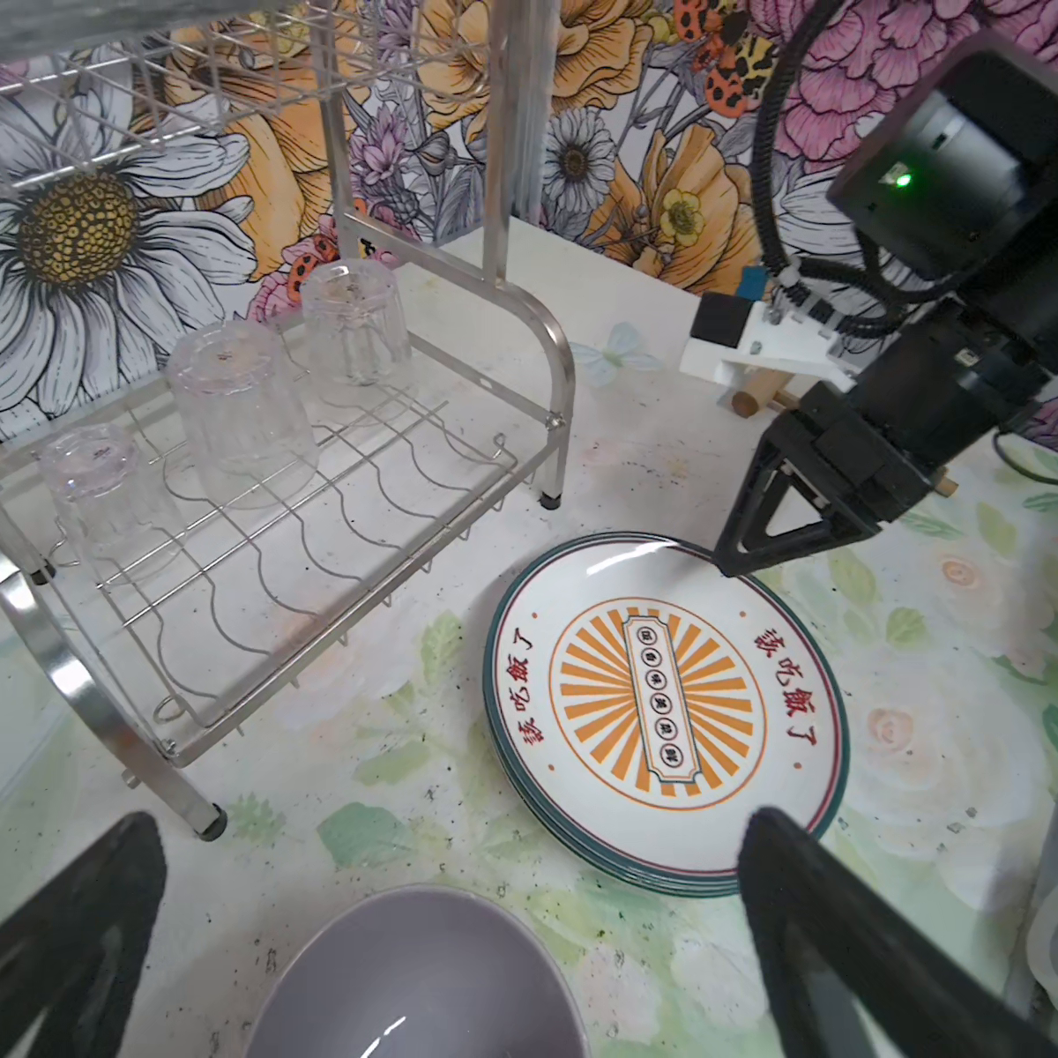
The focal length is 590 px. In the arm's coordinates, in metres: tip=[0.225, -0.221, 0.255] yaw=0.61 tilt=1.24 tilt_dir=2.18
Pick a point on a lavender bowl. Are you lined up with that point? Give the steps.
Lavender bowl: pixel (417, 979)
Going straight down, the gripper lands at: (452, 1022)
Gap right in the image ≈ -0.014 m
Gap up in the image ≈ 0.013 m
Image right, in the arm's axes = (cos(yaw), sin(yaw)) = (cos(0.61), sin(0.61)) = (0.820, 0.573)
Image up, in the arm's axes = (-sin(yaw), cos(yaw)) = (-0.573, 0.820)
Move = gap right × image right + gap up × image up = -0.014 × (0.820, 0.573) + 0.013 × (-0.573, 0.820) = (-0.019, 0.003) m
New position = tip + move = (0.225, -0.221) + (-0.019, 0.003) = (0.206, -0.218) m
Length of the move = √((-0.019)² + 0.003²) = 0.019 m
Lined up (within 0.02 m)? 0.019 < 0.02, so yes
